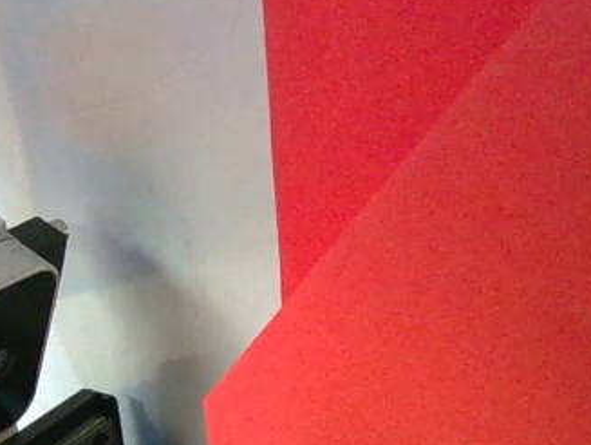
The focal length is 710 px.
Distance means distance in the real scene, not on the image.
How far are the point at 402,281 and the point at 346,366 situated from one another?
21 millimetres

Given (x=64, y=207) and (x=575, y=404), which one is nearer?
(x=575, y=404)

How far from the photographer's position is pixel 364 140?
94 millimetres

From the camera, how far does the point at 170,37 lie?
0.127 metres

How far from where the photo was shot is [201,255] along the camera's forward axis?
0.137 m

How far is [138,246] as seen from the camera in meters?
0.164

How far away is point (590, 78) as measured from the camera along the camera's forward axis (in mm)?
64

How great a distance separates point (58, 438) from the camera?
17.4cm

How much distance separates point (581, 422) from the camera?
0.065m

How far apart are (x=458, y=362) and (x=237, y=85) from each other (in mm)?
58

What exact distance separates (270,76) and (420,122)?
0.027 metres

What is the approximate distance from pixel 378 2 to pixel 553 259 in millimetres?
40

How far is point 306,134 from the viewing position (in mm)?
102

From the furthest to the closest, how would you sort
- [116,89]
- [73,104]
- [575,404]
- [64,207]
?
[64,207] → [73,104] → [116,89] → [575,404]

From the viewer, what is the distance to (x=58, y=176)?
204 mm

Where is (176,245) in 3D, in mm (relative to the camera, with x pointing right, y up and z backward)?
(-25, -5, -146)

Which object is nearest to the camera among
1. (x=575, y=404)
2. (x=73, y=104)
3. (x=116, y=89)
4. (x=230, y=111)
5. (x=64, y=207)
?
(x=575, y=404)

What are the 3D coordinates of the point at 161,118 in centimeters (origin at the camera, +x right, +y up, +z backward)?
(-2.6, 2.0, -13.7)

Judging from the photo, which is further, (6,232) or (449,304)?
(6,232)

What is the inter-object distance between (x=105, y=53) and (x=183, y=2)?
4.0cm

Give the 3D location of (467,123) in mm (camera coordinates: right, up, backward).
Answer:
(18, 10, -77)

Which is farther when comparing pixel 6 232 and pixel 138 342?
pixel 138 342

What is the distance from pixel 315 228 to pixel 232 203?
22mm
